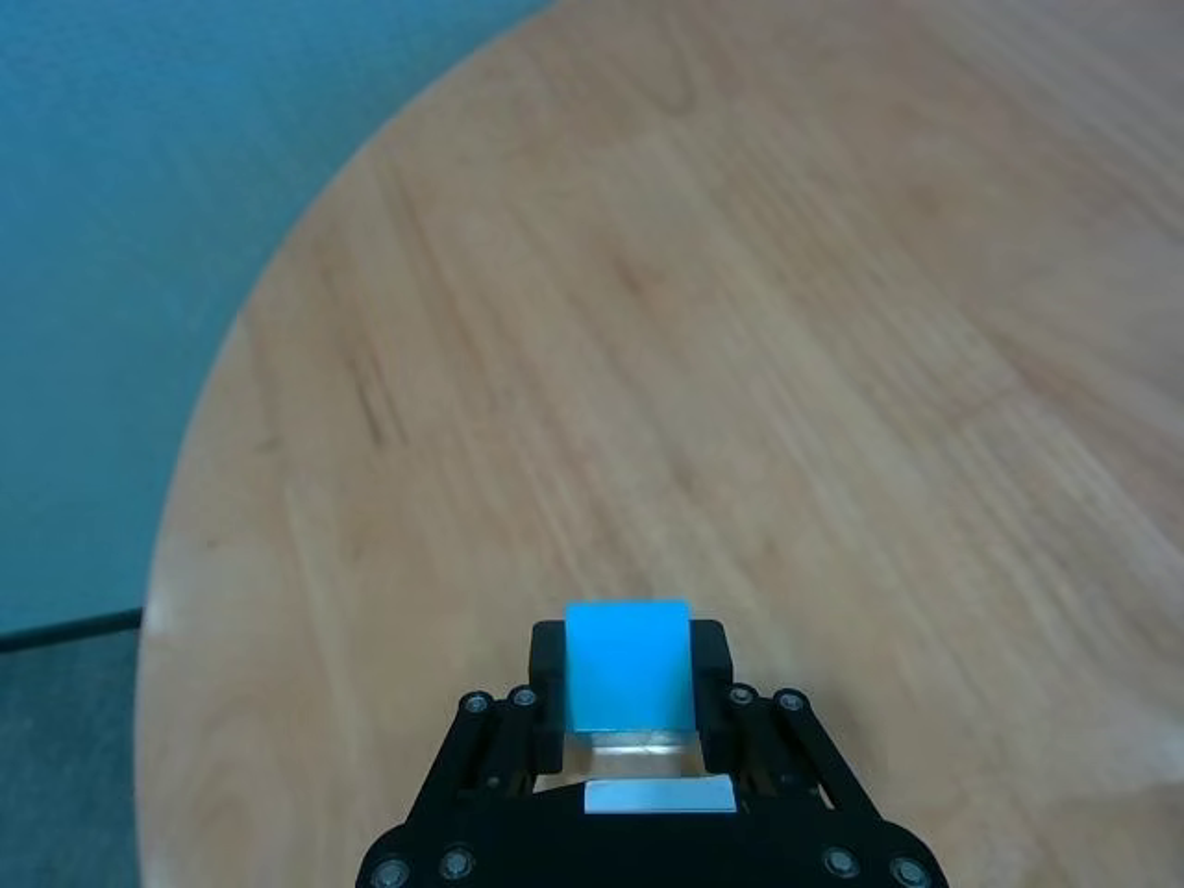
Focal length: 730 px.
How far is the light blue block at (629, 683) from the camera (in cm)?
16.2
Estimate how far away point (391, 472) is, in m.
0.237
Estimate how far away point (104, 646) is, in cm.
103.5
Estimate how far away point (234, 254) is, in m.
0.496
